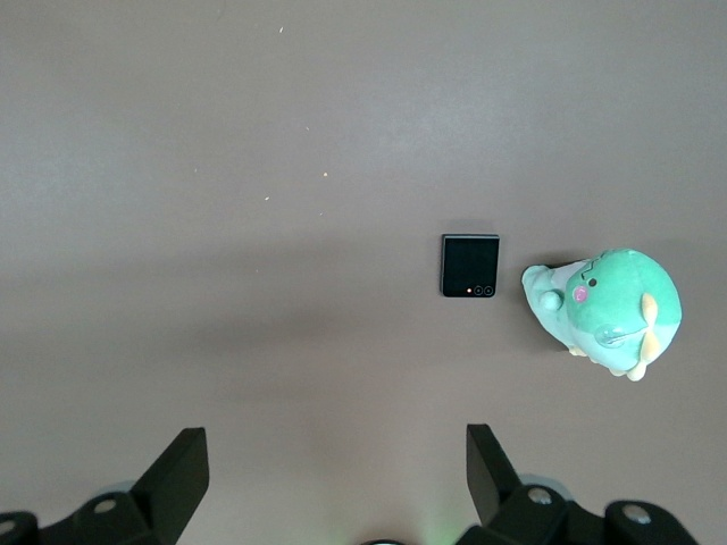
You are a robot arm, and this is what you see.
**Give me the side offset to the green plush dinosaur at (608, 309), measured from the fingertips. (in centimeters) A rough figure will do.**
25 centimeters to the right

**Is the small black phone at (471, 265) to the gripper's left or to its right?**
Right

**What's the approach distance from the fingertips to the green plush dinosaur at (608, 309)? (in centimeters) A rough figure will do.**
26 centimeters

